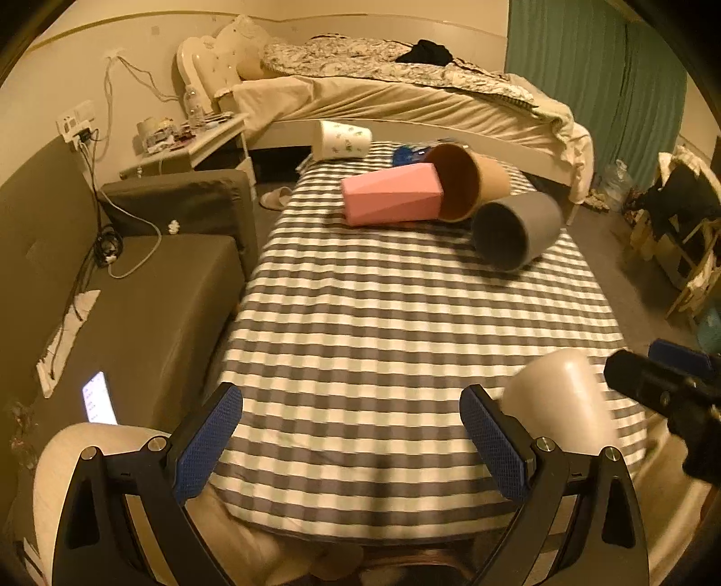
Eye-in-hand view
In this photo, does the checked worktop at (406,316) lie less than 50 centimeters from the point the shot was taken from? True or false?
True.
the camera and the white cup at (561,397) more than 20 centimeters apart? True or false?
False.
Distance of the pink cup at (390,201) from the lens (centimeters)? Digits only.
25.7
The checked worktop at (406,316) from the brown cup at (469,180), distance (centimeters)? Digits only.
17.6
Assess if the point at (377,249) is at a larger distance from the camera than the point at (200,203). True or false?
False.
